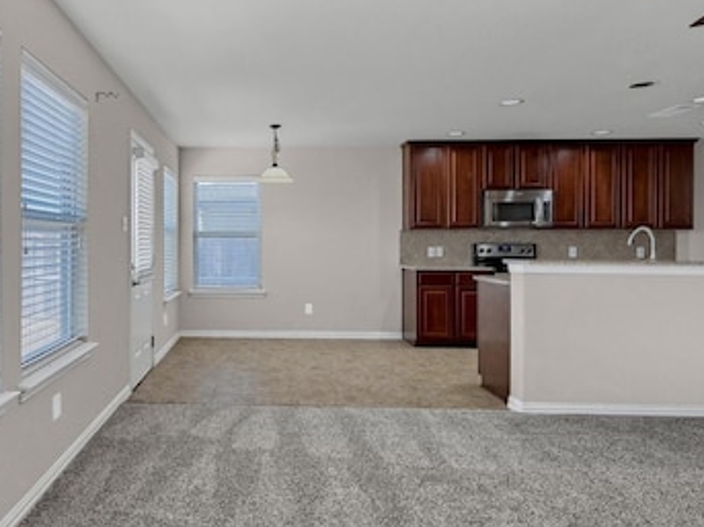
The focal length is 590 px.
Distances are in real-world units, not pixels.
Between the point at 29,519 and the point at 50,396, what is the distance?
1.84 feet

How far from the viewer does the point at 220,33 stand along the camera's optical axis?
3165mm

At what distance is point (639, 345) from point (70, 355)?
12.3ft

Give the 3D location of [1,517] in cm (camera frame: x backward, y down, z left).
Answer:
(-211, 100, 137)

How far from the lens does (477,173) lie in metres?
7.12

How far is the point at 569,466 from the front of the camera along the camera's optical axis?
11.3 feet

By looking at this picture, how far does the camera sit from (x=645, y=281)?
4517mm

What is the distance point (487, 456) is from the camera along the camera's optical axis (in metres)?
3.51

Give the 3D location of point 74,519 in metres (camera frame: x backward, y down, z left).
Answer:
(-2.32, 1.08, 1.16)

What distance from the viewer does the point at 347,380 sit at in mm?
5227

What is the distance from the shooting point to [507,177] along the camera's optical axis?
7.16 metres

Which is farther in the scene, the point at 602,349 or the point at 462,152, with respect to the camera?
the point at 462,152

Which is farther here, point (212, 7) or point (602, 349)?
point (602, 349)

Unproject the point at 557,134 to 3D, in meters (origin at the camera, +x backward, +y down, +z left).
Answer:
(-6.86, -1.39, -2.10)

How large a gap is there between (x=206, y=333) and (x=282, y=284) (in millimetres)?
1110

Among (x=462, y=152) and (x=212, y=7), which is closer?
(x=212, y=7)

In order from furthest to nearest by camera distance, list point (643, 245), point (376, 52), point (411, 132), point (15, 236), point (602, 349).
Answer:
point (643, 245), point (411, 132), point (602, 349), point (376, 52), point (15, 236)

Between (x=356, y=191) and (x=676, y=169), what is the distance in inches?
137

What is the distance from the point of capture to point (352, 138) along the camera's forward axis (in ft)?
21.9

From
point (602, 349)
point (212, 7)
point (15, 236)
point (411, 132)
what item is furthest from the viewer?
point (411, 132)

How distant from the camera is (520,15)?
3.23 m

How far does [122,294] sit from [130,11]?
2073 millimetres

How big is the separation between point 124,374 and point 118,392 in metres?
0.21
